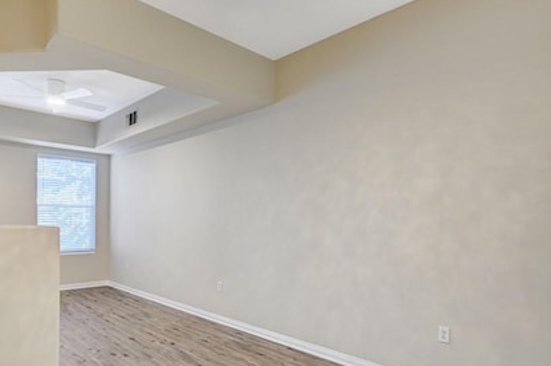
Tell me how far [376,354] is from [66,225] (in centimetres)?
565

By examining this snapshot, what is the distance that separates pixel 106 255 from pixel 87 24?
5259 mm

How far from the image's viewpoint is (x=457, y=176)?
2859mm

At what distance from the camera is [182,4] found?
3020mm

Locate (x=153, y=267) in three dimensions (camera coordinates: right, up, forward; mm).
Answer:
(-1964, -1357, 5623)

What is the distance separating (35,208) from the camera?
19.2ft

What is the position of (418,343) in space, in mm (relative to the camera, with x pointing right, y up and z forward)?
(1085, -1249, 2916)

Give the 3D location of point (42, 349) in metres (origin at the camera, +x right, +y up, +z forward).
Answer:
(-1.56, -1.11, 2.20)

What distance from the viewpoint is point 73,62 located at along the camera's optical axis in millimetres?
2849

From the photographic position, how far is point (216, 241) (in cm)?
466

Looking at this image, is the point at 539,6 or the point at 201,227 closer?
the point at 539,6

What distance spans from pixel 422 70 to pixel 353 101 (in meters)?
0.60

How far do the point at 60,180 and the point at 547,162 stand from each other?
670 centimetres

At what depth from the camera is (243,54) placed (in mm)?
3831

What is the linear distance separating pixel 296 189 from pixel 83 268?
4.79m

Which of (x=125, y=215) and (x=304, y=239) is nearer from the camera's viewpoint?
(x=304, y=239)

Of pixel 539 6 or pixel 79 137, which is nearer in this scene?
pixel 539 6

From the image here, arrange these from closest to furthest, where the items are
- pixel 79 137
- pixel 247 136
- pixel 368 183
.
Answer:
pixel 368 183
pixel 247 136
pixel 79 137

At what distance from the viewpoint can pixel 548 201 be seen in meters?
2.49

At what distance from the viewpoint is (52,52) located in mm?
2668

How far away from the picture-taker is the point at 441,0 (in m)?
3.07

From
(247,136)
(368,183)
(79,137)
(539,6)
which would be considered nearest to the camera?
(539,6)

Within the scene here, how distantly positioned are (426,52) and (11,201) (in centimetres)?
615
